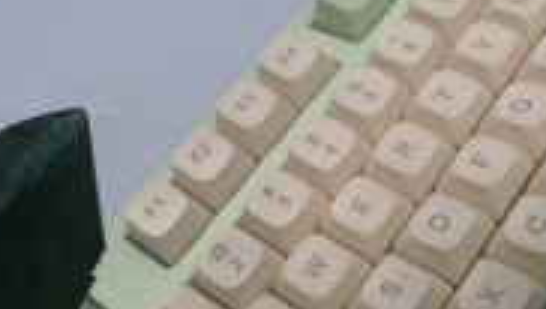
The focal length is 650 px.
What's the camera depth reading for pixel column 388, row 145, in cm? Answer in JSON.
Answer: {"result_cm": 16.3}
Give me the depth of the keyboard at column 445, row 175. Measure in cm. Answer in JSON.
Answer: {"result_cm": 15.4}
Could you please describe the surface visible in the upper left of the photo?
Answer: It is a plain, pale bluish-grey surface.
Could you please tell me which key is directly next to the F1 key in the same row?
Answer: The F2 key is directly next to the F1 key.
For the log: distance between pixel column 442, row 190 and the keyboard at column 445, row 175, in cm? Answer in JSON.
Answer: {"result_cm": 0.4}
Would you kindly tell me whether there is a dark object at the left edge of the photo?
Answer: Yes, there is.
